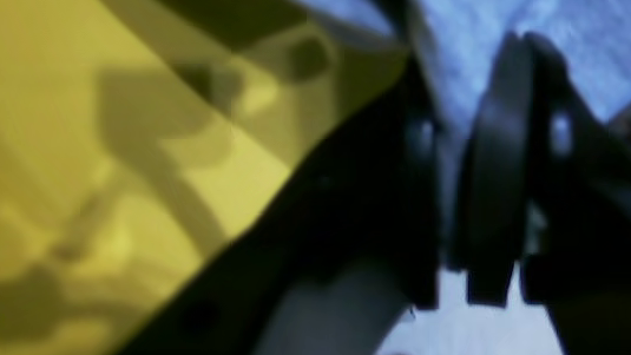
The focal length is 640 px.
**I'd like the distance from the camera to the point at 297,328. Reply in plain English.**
From the lens, the point at 297,328 is about 2.9 inches away.

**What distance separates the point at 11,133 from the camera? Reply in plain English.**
The point at 11,133 appears at a camera distance of 9.1 inches.

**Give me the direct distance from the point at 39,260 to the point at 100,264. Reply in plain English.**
The distance from the point at 39,260 to the point at 100,264 is 0.7 inches.

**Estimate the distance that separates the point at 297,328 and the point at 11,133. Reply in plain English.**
The point at 11,133 lies at a distance from the point at 297,328 of about 7.3 inches.

